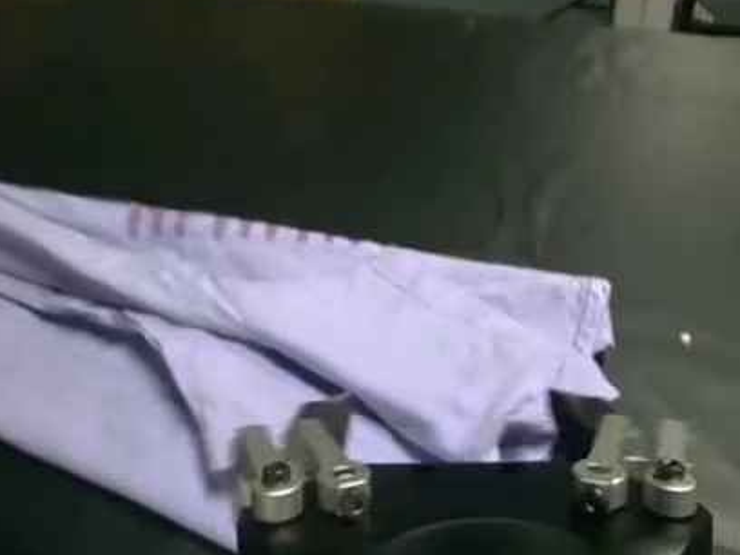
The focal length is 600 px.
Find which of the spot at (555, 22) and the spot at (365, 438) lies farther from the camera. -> The spot at (555, 22) is more distant.
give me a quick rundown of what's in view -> A crumpled pale lavender garment with a row of reddish marks along its upper edge lies on a dark surface. A black gripper with silver metal linkages comes in from the bottom, right by the fabric. There's a small white speck on the surface to the right, and a bit of background shows at the top right.
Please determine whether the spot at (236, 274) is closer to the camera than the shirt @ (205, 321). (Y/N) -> N.
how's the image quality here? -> It's fairly dim and soft, with some blur around the gripper.
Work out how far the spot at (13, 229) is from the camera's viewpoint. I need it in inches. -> Estimated at 14.0 inches.
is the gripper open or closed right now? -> It looks open, with the two sides of the gripper well apart.
